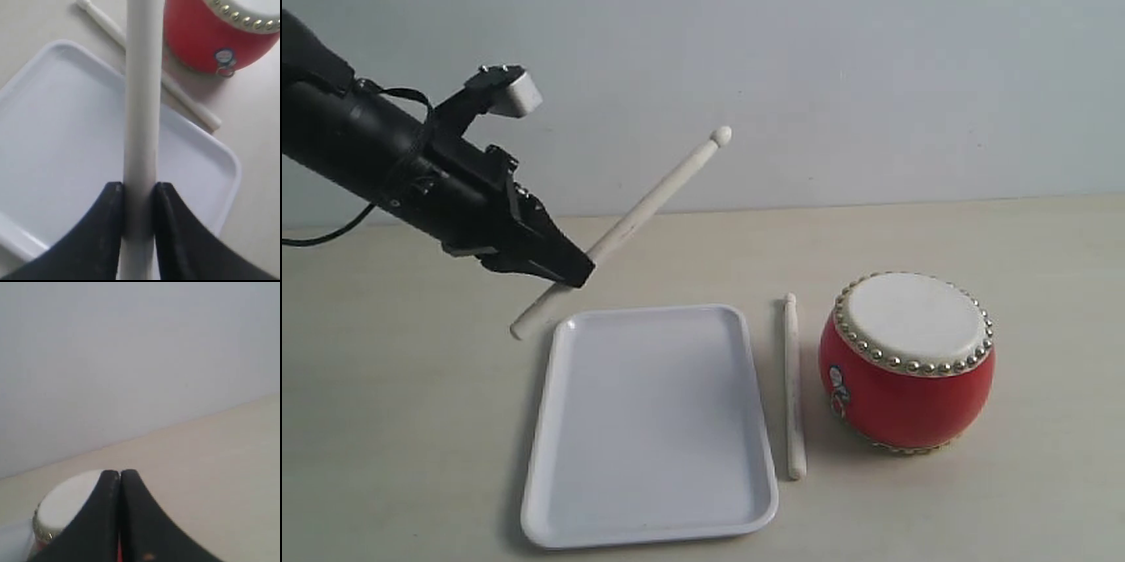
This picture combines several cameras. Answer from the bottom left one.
How far is the drum located at 64,511 from the end of the gripper fingers (centimeters)? Answer: 24.9 cm
